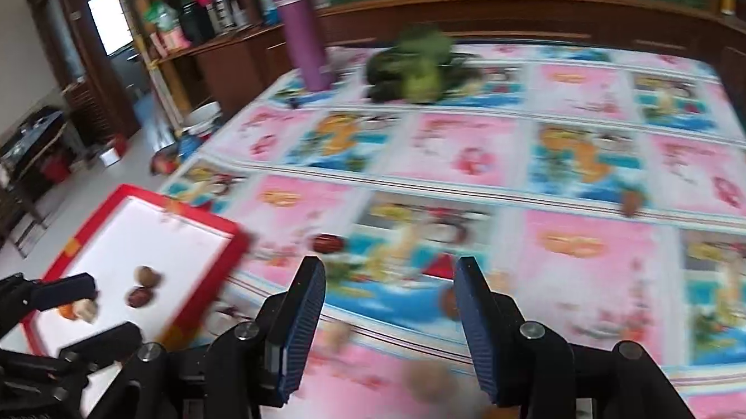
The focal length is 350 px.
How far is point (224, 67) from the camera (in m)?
1.51
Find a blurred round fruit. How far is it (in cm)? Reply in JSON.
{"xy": [429, 378], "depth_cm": 18.7}
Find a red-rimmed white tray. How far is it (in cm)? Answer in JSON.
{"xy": [209, 225], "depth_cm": 32.2}
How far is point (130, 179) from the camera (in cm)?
212.1
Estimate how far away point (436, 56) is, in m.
0.43
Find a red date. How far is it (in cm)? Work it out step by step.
Pixel: (328, 244)
Opposite edges: (309, 244), (346, 244)
Size in pixels = 346 - 309 = 37 px
True size ≈ 3.1 cm
Depth = focal length · true size / size in pixels = 350 · 3.1 / 37 = 29.3 cm
